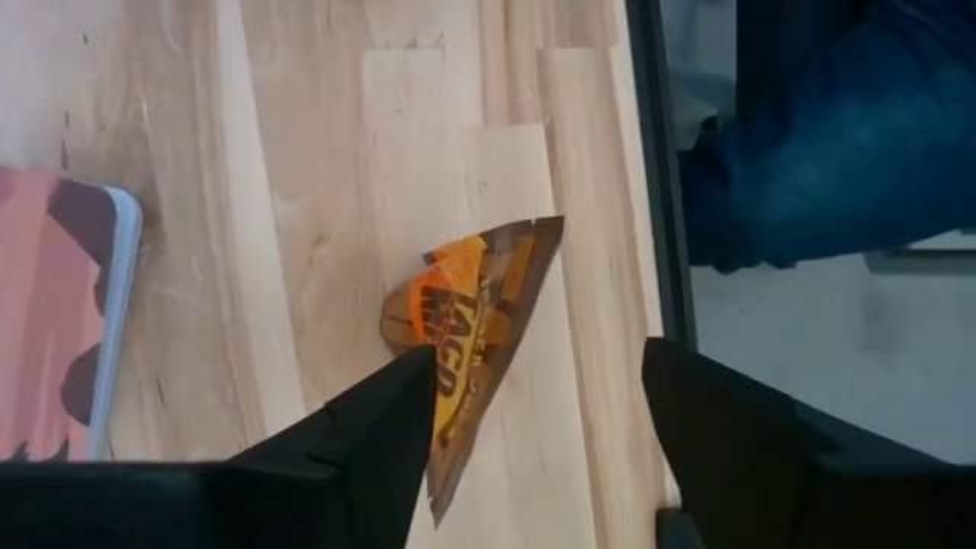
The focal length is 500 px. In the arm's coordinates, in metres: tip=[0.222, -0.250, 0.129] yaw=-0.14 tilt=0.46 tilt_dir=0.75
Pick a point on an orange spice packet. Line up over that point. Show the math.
Orange spice packet: at (464, 330)
Going straight down, the gripper lands at: (506, 352)
Offset right in the picture ≈ -0.004 m
Offset up in the picture ≈ 0.004 m
Picture right, in the arm's axes = (cos(yaw), sin(yaw)) = (cos(-0.14), sin(-0.14)) = (0.990, -0.140)
Picture up, in the arm's axes = (-sin(yaw), cos(yaw)) = (0.140, 0.990)
Move = offset right · picture right + offset up · picture up = -0.004 · (0.990, -0.140) + 0.004 · (0.140, 0.990) = (-0.003, 0.005) m
New position = tip + move = (0.222, -0.250) + (-0.003, 0.005) = (0.219, -0.245) m
Distance to move = √((-0.003)² + 0.005²) = 0.006 m
Lined up before moving (within 0.02 m)? 0.006 < 0.02, so yes
